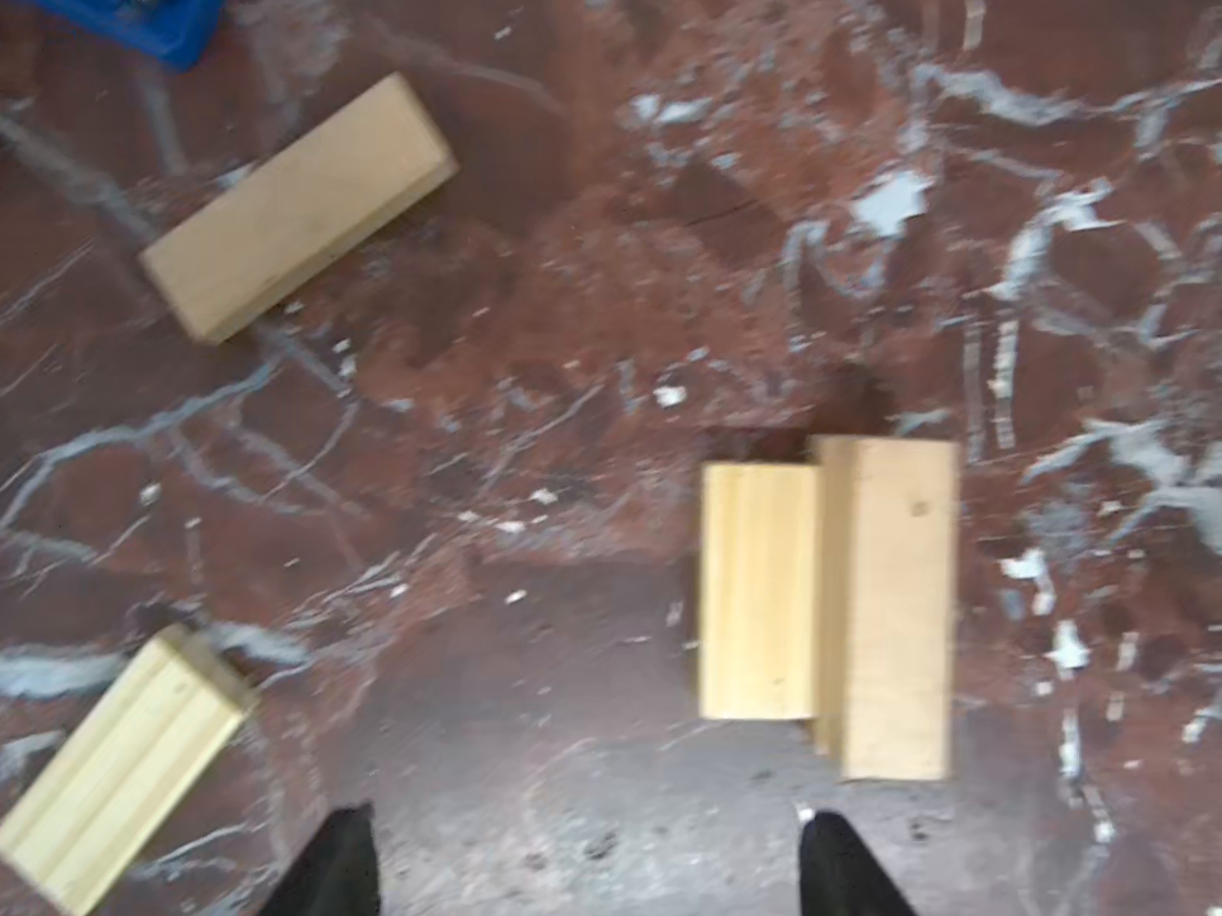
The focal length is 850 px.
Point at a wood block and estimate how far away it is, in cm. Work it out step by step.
Position in the image: (370, 160)
Edges: (171, 305), (429, 117)
Apparent span = √((429 − 171)² + (305 − 117)²) = 319 px
Physical span ≈ 7.7 cm
Distance from the camera = focal length × physical span / apparent span = 850 × 7.7 / 319 = 20.5 cm
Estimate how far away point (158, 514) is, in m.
0.22
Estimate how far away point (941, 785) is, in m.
0.23
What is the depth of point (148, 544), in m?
0.22
